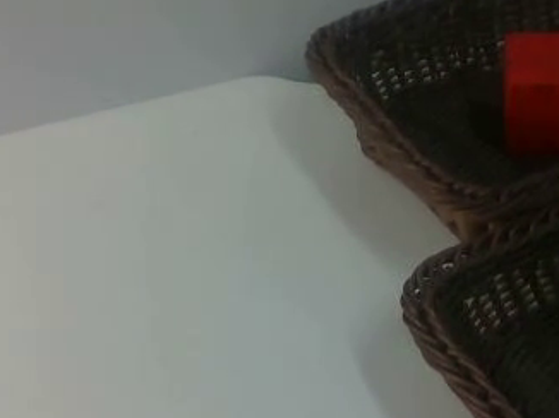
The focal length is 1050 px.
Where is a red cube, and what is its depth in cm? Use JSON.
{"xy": [551, 83], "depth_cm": 58.4}
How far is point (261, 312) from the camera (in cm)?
57.6
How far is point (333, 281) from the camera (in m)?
0.588
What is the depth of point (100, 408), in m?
0.536
